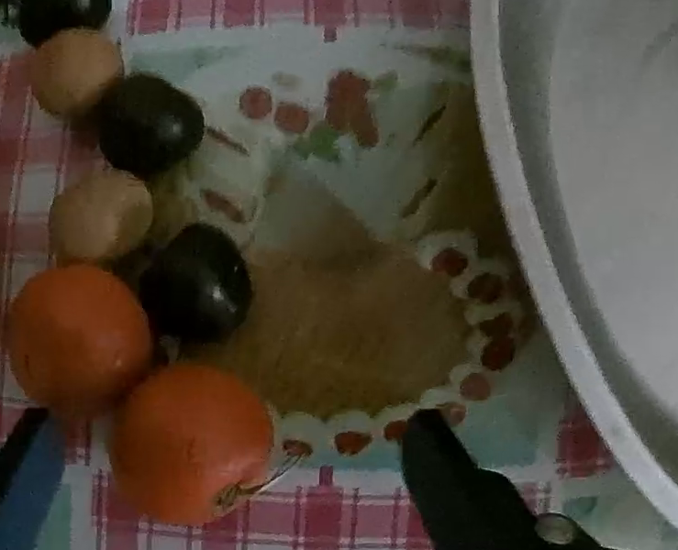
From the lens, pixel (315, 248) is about 14.1 cm away.
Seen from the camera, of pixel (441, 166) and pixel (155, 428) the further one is pixel (441, 166).
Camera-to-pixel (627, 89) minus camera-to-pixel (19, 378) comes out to 4.0 cm.
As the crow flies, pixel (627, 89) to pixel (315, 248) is 10.9 cm.
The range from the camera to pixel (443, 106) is 14.7 cm.
